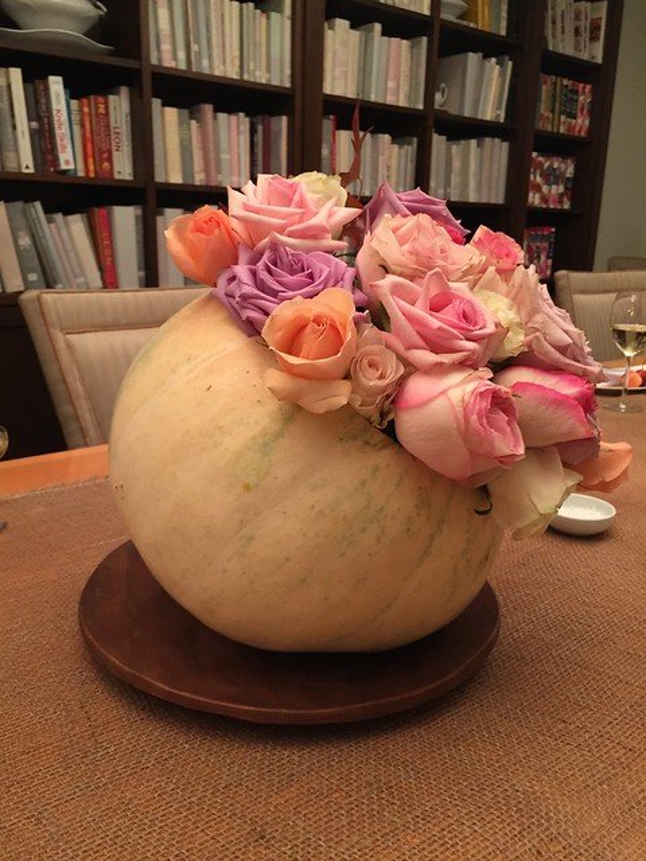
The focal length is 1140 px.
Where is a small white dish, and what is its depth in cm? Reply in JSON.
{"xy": [583, 515], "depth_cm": 122.8}
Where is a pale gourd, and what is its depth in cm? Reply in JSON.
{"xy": [283, 503], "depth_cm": 84.4}
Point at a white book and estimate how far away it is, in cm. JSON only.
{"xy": [22, 120], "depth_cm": 260.8}
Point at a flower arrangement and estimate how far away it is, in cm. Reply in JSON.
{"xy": [409, 334], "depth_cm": 82.4}
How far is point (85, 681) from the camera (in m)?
0.933
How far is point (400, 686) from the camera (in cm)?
90.0
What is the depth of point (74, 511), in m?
1.253
